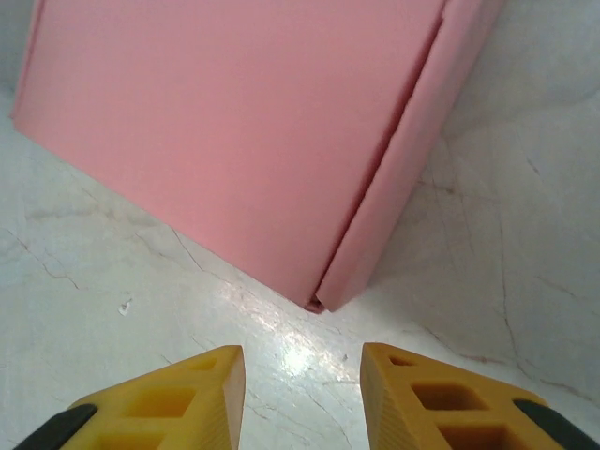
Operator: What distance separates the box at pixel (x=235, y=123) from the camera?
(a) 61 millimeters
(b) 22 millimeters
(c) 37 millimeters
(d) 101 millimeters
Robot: d
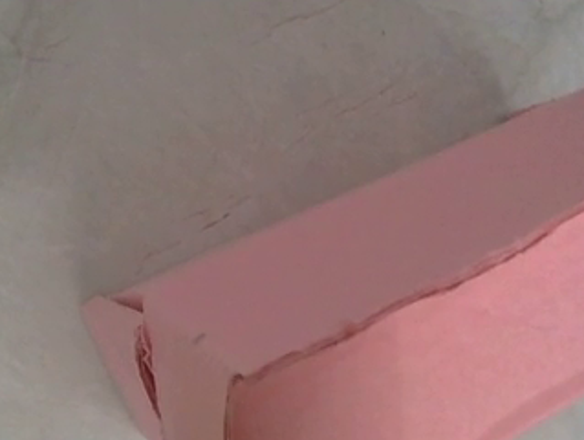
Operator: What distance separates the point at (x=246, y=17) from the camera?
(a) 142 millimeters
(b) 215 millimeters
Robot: b
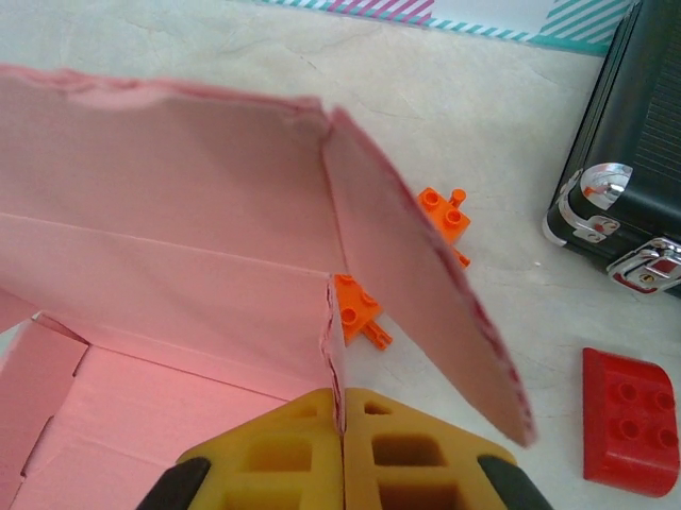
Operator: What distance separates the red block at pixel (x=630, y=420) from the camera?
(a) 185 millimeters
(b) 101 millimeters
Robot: a
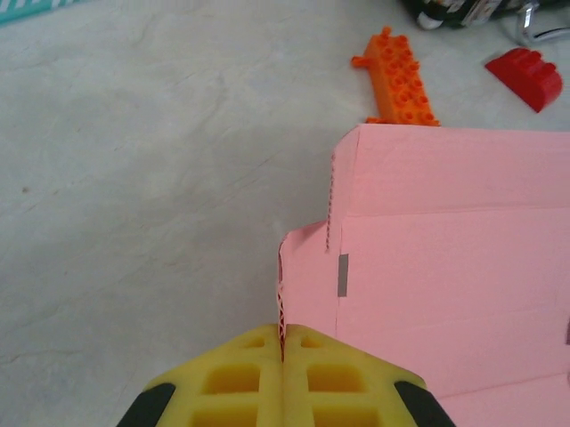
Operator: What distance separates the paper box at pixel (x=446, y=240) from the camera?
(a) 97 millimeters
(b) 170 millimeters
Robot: b
